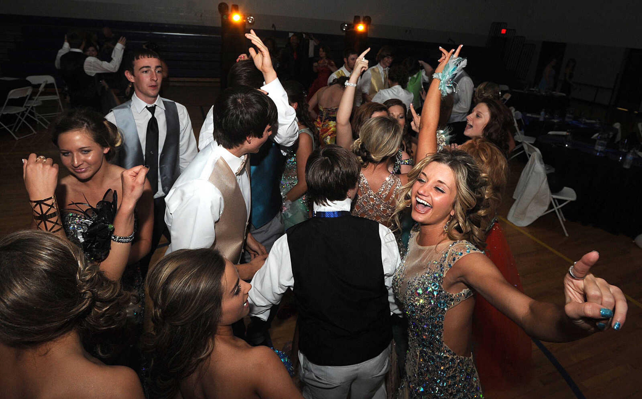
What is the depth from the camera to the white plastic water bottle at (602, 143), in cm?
482.4
